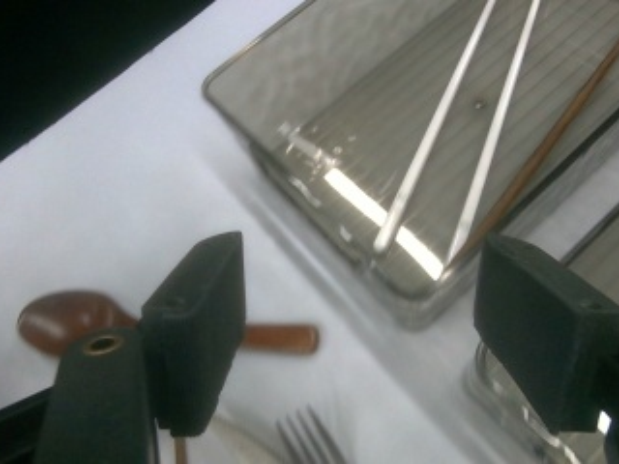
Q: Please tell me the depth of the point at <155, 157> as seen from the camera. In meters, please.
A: 0.305 m
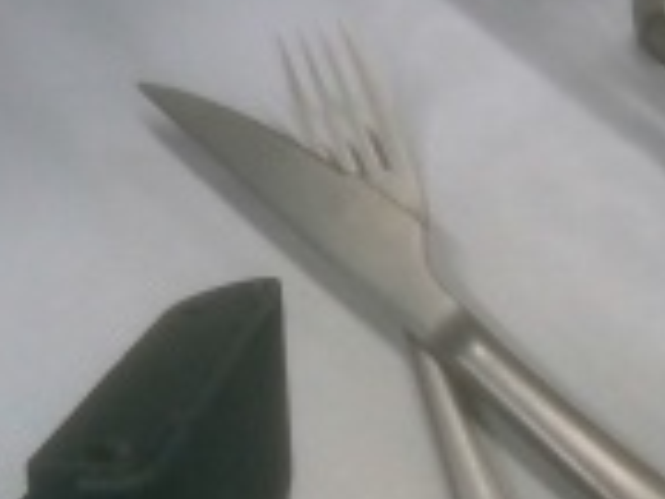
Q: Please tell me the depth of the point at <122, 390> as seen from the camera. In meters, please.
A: 0.081 m
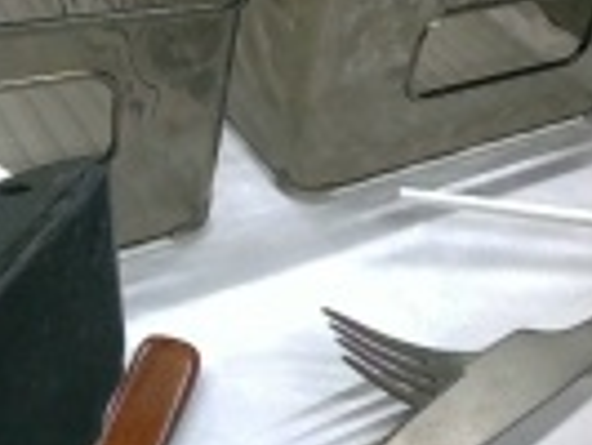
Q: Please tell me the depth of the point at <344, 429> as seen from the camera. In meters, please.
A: 0.241 m
